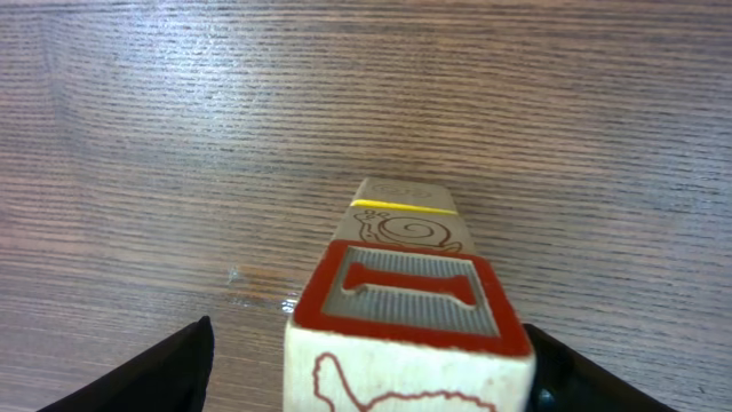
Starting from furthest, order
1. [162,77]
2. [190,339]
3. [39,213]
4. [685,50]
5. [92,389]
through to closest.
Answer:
[39,213] → [162,77] → [685,50] → [190,339] → [92,389]

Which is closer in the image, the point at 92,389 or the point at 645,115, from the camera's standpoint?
the point at 92,389

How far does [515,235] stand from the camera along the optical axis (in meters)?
0.13

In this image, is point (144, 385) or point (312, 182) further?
point (312, 182)

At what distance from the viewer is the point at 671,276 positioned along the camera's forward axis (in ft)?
0.42

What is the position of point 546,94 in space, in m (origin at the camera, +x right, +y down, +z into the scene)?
(0.058, -0.035, 0.117)

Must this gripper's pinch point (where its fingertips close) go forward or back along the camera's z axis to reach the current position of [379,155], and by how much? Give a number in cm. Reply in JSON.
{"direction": "forward", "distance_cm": 3.5}

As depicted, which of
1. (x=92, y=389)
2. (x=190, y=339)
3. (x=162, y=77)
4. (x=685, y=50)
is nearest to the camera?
(x=92, y=389)

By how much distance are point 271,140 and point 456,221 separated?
0.246 feet

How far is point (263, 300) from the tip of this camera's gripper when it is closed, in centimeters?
7.1

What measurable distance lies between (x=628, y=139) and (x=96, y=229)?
20.2cm

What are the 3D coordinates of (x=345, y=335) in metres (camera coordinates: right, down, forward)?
(-0.002, 0.016, 0.044)

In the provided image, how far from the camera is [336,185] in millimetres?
135

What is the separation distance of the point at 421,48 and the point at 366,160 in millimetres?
41

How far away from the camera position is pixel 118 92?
13.6 cm

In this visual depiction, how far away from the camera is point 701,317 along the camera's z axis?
13.2 cm

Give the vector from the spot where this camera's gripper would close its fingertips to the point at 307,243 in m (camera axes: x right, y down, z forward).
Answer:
(-0.021, -0.020, 0.048)

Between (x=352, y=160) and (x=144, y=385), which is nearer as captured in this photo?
(x=144, y=385)

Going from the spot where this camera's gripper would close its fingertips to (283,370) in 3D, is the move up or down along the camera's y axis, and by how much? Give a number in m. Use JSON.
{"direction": "down", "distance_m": 0.037}

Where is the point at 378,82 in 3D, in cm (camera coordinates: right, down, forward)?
(0.5, -4.1, 12.4)

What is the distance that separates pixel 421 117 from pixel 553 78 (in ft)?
0.14

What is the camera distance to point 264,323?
156 millimetres

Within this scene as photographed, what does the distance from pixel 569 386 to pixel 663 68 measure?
0.332ft

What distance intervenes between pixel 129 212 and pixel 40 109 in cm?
5.1

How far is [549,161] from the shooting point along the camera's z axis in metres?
0.12

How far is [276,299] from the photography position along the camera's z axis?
152 mm

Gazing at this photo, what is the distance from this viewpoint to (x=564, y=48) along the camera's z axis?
11.3cm
